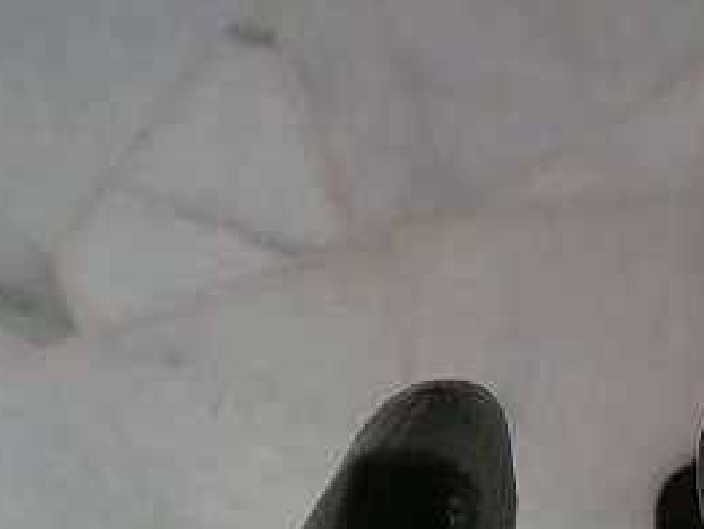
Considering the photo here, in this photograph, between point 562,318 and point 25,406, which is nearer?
point 562,318

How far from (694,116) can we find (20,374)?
48.6 cm

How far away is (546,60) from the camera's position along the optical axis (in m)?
0.705

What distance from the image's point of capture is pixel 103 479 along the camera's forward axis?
754 mm

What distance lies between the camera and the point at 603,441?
653 mm

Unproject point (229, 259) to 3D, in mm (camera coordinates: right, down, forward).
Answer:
(-78, -2, 750)

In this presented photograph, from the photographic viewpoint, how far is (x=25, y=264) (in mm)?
798

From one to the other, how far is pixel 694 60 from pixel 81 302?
441 mm

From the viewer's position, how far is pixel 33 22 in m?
0.841

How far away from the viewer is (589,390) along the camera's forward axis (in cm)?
66.1

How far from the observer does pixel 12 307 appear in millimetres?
795

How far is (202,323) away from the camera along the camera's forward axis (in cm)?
74.9

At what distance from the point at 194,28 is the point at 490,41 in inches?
8.26

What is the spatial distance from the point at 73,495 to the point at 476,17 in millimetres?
418

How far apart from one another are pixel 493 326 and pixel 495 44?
18.6cm

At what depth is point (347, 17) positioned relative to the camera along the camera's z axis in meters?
0.753

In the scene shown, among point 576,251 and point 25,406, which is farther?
point 25,406

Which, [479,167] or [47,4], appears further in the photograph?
[47,4]

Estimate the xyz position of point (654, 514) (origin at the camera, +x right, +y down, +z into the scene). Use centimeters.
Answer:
(18.4, 15.3, 63.5)

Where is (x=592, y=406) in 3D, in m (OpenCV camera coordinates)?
(0.150, 0.089, 0.659)

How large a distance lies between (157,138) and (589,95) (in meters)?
0.298
